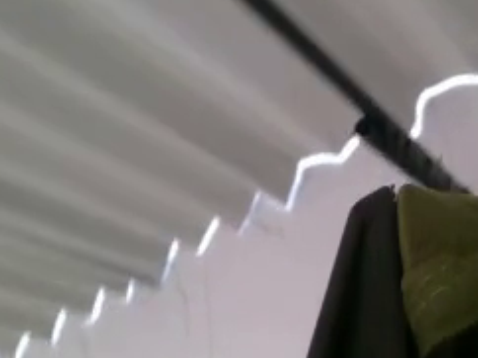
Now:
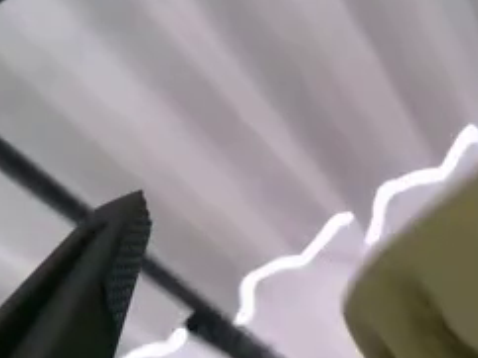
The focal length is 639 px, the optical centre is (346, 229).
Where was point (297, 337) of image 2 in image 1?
[466, 158]
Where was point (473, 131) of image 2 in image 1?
out of view
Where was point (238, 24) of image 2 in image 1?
out of view
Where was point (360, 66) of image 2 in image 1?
out of view
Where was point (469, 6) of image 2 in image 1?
out of view
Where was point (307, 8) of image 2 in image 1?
out of view
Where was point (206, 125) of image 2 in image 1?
out of view
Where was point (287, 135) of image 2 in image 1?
out of view
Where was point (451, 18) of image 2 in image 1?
out of view
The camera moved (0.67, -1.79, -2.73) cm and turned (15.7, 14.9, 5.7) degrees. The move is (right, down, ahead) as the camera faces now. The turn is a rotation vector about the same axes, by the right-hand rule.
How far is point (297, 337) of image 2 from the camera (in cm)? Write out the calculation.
Same point in image 1: (466, 158)
Lens distortion: small
Corrected for the turn = (466, 158) rotated by (-15.7, -14.9, -5.7) degrees = (299, 332)
Parallax in y = 332 - 337 = -5 px, too small to triangulate
Depth by eye ≈ 152.1 cm
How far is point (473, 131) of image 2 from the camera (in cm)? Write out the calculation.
Same point in image 1: out of view, so can't triangulate
Depth by eye ≈ 156.7 cm
